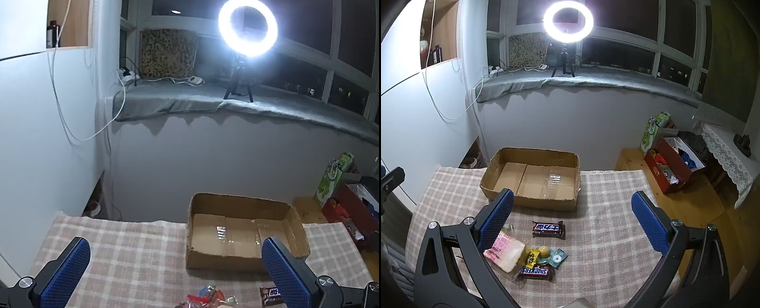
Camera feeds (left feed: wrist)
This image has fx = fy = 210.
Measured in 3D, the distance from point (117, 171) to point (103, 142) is 15.8 centimetres.
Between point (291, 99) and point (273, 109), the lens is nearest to point (273, 109).
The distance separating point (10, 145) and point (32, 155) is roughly 7.7 centimetres.
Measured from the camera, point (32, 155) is 33.7 centimetres away.
